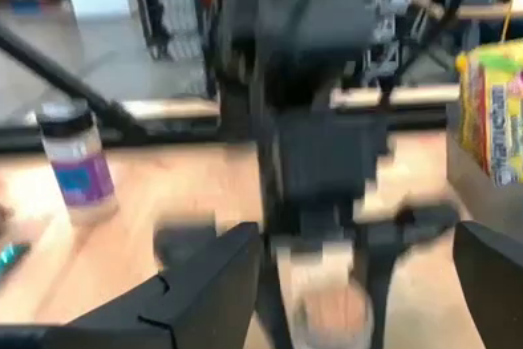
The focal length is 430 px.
Q1. Which way is the teal-handled utensil at pixel 12,254 from the hand, and how far along each of the hand's axes, in inches? Digits only. Use signs: + is right and down and forward.
A1. (-10.9, 5.9, 9.0)

